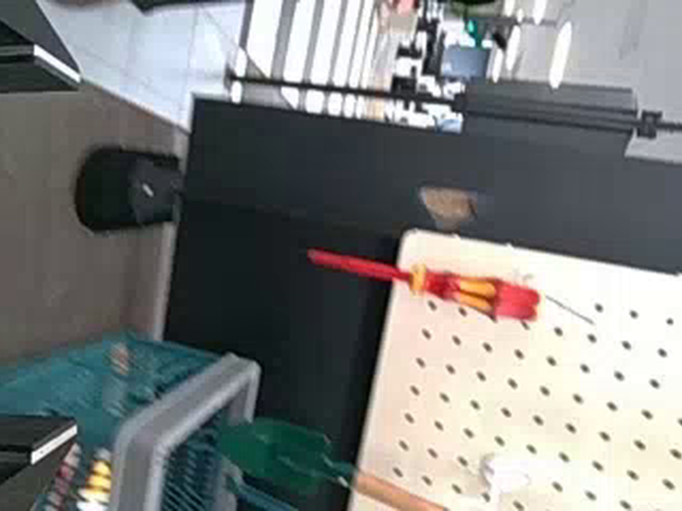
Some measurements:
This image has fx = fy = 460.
Query: Can you tell me whether the red screwdriver at x=442, y=286 or the basket at x=186, y=409 is closer to the camera?
(a) the basket
(b) the red screwdriver
Result: a
Query: Estimate how far from the lens the pegboard at x=614, y=360 is.
(a) 36.8 in
(b) 8.3 in
(c) 17.5 in
Result: c
Query: Along the viewing direction, how far away is the spot at x=203, y=186?
(a) 21.8 in
(b) 10.5 in
Result: a
Query: Farther one, the spot at x=233, y=154 or the spot at x=235, y=490?
(a) the spot at x=235, y=490
(b) the spot at x=233, y=154
Result: b
Query: does the spot at x=651, y=169 exceed 30 in in distance from the camera
(a) No
(b) Yes
Result: a
Query: Please report the distance between the lens and the spot at x=457, y=350.
(a) 38.8 in
(b) 18.8 in
(c) 80.0 in
Result: b
